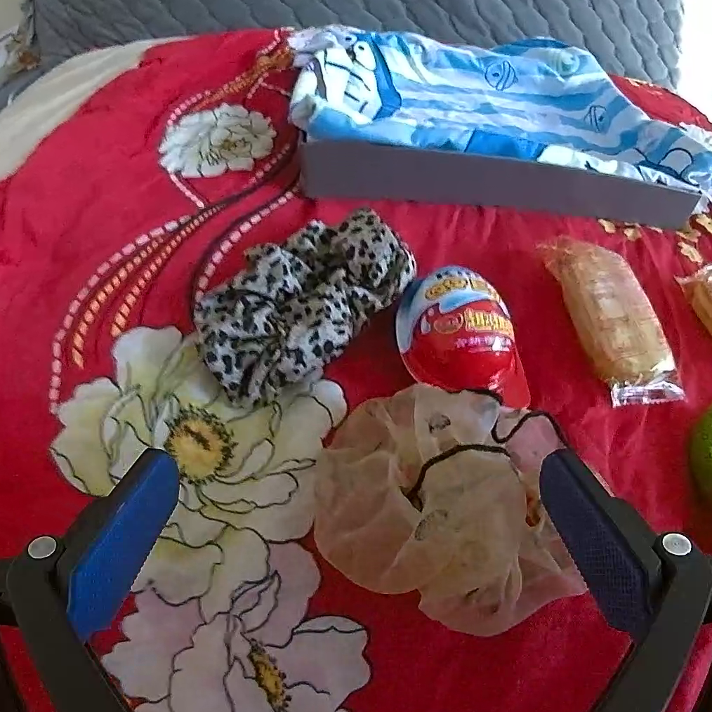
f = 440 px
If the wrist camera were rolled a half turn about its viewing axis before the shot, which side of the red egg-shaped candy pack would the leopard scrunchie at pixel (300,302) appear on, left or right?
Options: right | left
right
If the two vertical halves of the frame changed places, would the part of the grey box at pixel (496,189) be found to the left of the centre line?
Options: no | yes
yes
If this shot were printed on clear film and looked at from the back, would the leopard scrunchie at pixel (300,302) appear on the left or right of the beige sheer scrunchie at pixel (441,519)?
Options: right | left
right
